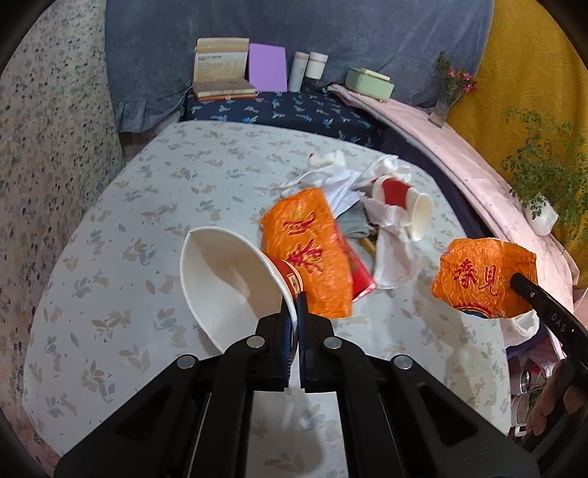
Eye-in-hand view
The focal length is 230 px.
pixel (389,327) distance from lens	0.22m
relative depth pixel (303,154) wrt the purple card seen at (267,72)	-0.31m
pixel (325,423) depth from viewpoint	0.15m
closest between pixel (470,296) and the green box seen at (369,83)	pixel (470,296)
